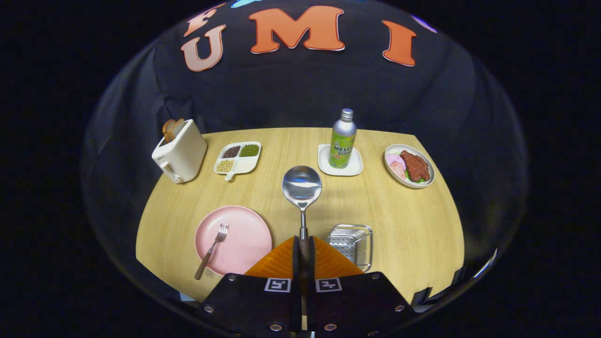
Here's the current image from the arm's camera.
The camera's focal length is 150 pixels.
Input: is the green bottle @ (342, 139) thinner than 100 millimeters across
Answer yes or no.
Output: Yes.
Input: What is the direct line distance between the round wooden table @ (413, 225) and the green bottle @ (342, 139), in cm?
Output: roughly 31.4 centimeters
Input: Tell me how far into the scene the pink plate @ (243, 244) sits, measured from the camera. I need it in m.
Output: The depth is 0.305 meters.
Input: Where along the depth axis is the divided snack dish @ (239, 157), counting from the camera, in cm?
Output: Estimated at 49.2 centimeters.
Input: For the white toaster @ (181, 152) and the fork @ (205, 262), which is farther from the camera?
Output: the white toaster
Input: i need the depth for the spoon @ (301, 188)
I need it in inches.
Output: The camera is 6.1 inches from the spoon @ (301, 188).
